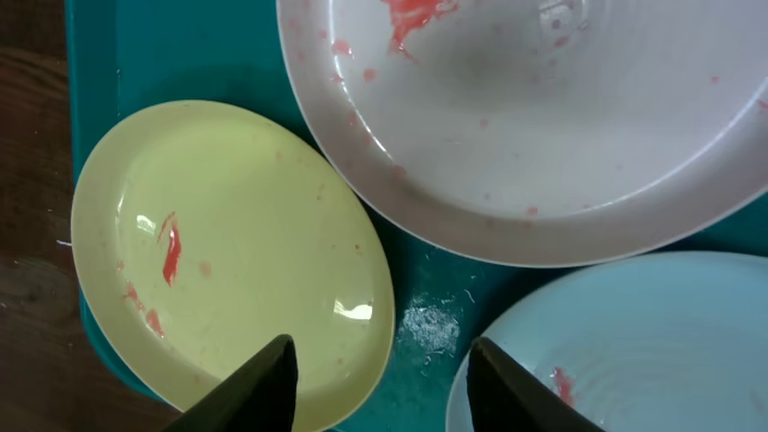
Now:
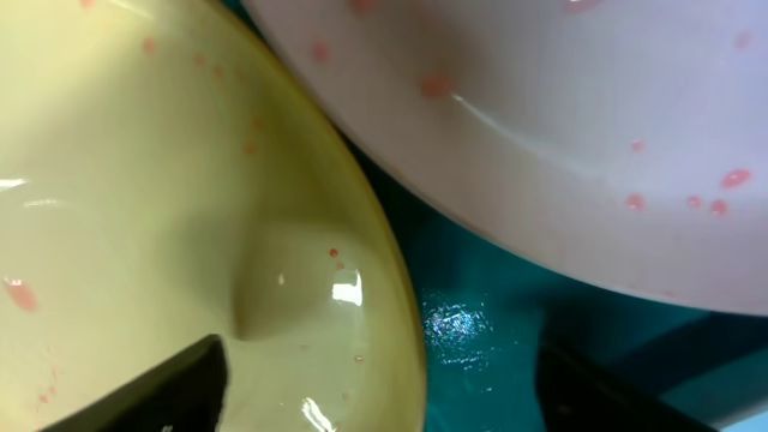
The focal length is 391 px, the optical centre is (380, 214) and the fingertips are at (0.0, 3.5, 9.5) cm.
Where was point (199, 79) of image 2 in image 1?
[299, 168]
